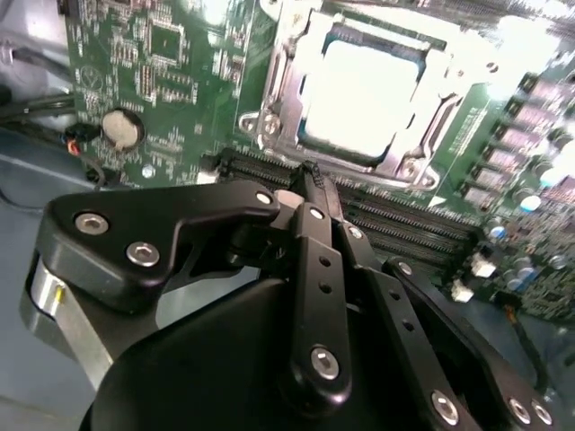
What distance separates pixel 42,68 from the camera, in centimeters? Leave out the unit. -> 20.3
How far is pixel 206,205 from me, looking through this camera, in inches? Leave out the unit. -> 3.9
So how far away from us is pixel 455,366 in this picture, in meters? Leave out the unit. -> 0.096
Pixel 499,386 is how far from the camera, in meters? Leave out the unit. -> 0.083
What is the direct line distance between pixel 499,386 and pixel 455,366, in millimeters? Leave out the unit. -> 14
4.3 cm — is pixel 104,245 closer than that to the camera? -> no
